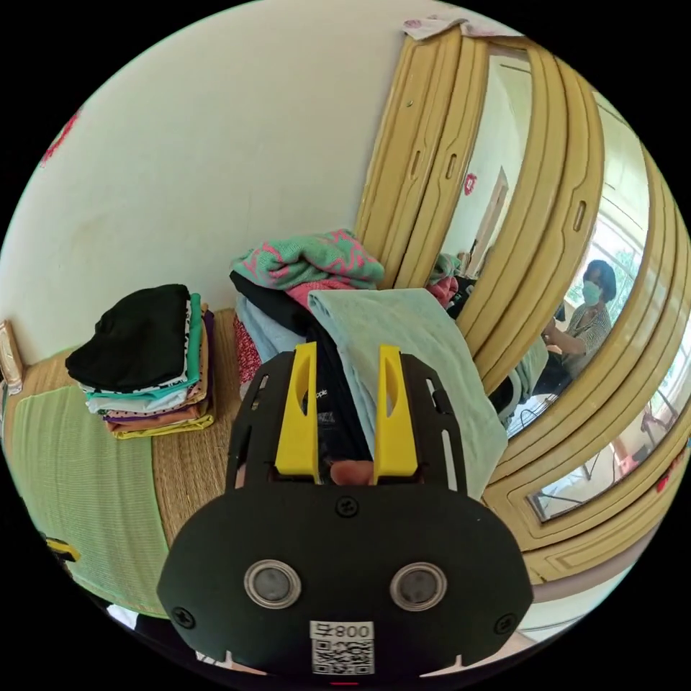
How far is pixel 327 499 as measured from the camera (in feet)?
0.150

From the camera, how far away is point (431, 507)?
43 millimetres

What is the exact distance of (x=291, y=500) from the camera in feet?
0.146

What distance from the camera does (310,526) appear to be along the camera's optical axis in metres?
0.039

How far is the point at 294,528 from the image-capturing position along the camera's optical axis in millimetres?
38

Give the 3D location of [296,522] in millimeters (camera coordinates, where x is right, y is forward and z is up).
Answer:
(-13, 40, -44)

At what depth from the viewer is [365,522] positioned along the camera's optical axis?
41mm

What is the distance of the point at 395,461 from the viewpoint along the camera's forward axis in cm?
6.1

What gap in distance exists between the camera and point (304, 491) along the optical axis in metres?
0.047

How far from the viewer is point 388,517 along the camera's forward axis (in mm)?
42

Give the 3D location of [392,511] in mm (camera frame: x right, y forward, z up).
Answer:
(12, 43, -43)
